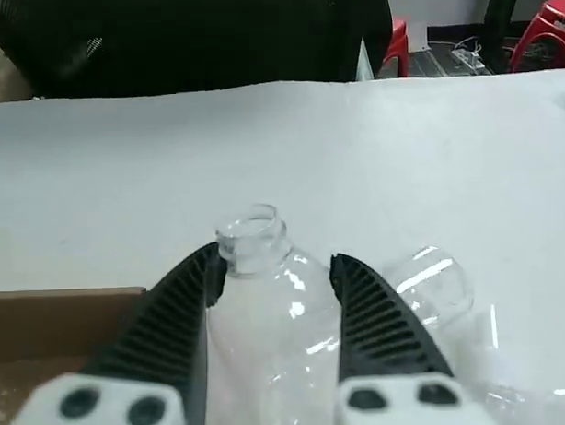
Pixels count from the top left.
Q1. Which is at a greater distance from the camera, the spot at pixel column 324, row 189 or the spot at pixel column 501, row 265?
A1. spot at pixel column 324, row 189

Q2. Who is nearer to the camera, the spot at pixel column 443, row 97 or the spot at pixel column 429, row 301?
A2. spot at pixel column 429, row 301

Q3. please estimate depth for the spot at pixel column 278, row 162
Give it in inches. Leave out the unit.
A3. 13.5

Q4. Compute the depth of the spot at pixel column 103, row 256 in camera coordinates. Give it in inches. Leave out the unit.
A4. 10.9

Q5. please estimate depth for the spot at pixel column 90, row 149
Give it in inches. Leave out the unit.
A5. 14.3

